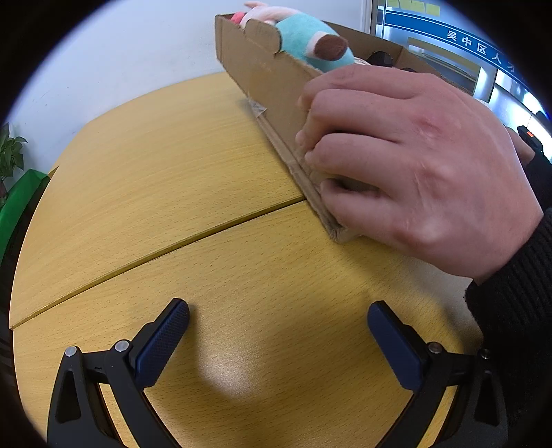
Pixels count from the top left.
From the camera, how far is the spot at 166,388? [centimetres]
8.7

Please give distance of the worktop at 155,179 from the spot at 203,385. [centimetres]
19.7

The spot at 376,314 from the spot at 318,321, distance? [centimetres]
3.4

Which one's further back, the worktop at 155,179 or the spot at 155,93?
spot at 155,93

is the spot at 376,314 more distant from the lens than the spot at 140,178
no

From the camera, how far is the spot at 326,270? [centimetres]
13.4

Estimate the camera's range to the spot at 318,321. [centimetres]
11.5

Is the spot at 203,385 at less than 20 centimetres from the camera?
yes

